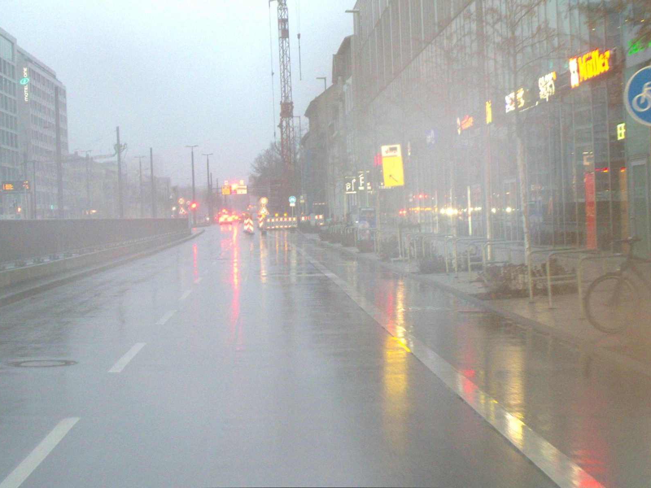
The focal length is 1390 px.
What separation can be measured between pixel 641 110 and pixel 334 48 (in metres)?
28.9

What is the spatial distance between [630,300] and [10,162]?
53.5m

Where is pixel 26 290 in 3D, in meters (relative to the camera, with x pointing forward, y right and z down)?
(27.56, -5.92, 0.91)

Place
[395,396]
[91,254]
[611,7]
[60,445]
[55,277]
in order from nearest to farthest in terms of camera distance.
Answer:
[60,445] < [611,7] < [55,277] < [91,254] < [395,396]

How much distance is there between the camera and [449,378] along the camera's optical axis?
42.4 m

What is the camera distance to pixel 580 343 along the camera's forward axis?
13960mm

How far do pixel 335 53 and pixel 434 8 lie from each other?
3257mm

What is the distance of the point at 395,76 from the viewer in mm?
42246

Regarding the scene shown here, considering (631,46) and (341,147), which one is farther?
(341,147)

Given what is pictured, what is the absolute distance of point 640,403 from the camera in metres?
13.9

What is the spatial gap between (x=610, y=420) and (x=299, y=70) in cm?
2960

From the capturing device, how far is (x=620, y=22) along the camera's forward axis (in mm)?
13886

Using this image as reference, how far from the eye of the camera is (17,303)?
2432 cm

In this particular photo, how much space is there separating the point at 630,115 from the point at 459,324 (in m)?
28.9

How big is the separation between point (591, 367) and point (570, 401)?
0.41m

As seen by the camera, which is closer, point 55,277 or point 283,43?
point 55,277

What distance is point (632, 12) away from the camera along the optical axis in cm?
1381

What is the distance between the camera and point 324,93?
4238 cm

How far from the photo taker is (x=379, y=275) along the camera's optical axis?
140 feet

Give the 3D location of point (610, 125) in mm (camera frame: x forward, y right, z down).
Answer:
(13985, 2859, -1185)

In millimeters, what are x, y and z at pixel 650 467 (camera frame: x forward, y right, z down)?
(13746, 3196, 2189)

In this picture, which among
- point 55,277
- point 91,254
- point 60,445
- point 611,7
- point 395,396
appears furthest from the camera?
point 395,396

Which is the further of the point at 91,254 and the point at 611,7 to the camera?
the point at 91,254
